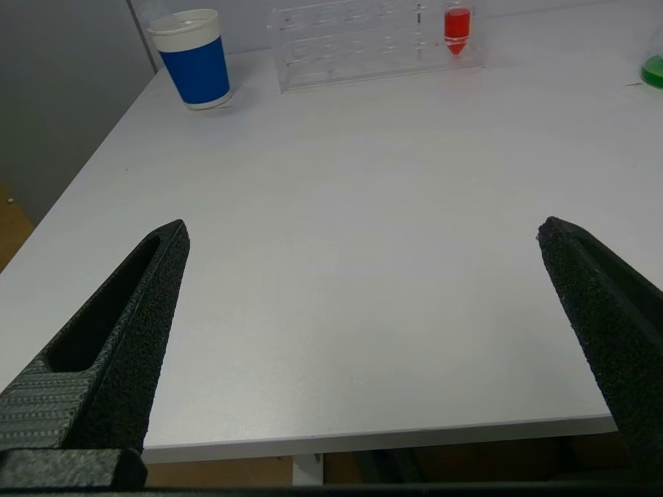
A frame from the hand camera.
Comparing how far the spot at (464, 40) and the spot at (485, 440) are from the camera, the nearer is the spot at (485, 440).
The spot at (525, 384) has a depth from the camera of 226 millimetres.
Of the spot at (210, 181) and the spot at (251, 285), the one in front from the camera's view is the spot at (251, 285).
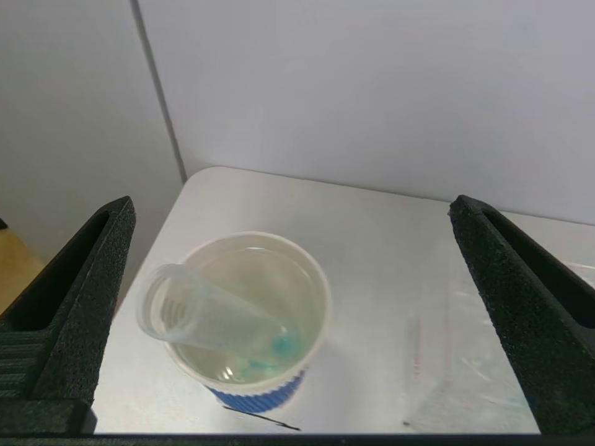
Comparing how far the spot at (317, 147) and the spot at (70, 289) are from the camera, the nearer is the spot at (70, 289).
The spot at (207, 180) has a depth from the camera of 376 millimetres.
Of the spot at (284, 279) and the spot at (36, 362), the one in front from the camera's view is the spot at (36, 362).
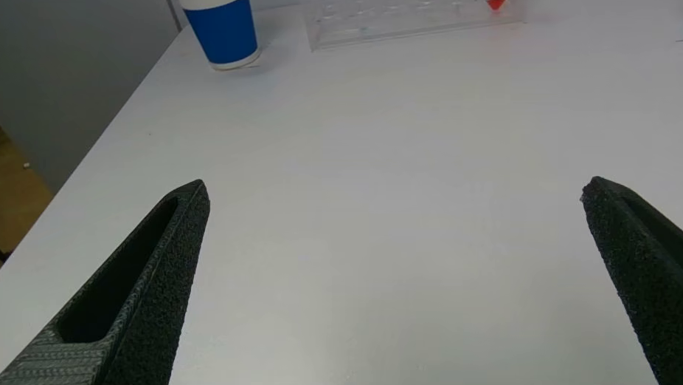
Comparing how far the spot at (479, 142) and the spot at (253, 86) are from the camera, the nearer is the spot at (479, 142).
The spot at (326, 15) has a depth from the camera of 577 millimetres.
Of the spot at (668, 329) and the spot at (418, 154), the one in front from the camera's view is the spot at (668, 329).
